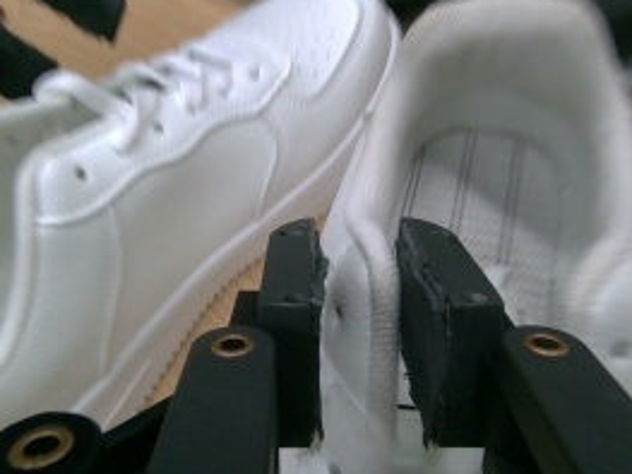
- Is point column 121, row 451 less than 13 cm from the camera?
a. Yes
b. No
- a. Yes
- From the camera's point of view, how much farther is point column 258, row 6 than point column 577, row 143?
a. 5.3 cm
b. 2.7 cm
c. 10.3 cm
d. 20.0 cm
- c. 10.3 cm
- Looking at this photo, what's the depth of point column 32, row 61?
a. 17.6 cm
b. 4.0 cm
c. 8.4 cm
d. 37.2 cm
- a. 17.6 cm
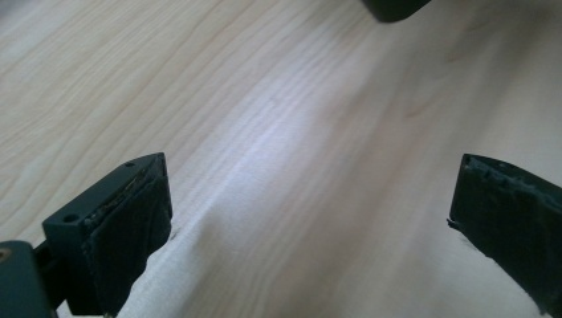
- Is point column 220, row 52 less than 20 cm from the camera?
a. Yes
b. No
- a. Yes
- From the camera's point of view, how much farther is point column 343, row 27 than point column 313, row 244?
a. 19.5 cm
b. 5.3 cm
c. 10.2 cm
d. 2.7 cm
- b. 5.3 cm
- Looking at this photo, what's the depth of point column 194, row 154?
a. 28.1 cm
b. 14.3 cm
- b. 14.3 cm
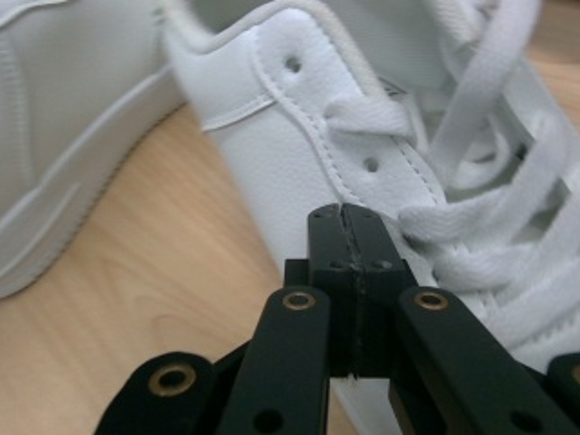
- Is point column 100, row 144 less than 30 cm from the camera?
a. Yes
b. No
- a. Yes
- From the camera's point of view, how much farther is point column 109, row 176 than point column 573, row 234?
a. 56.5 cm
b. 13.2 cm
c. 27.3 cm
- b. 13.2 cm
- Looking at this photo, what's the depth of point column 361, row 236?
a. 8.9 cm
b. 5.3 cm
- a. 8.9 cm
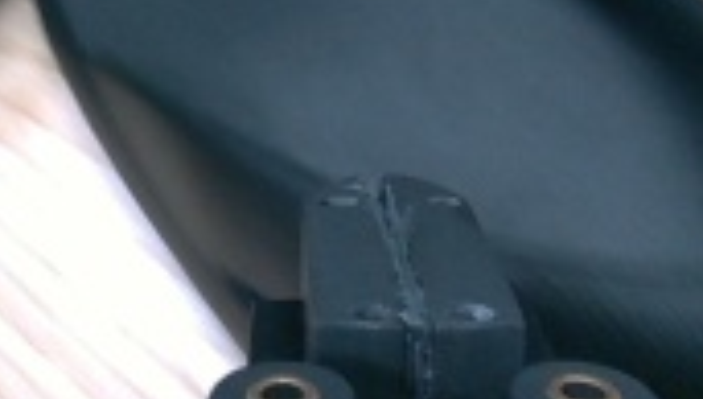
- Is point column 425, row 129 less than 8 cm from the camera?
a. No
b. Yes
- a. No
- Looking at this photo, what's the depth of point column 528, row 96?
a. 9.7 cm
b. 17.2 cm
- b. 17.2 cm
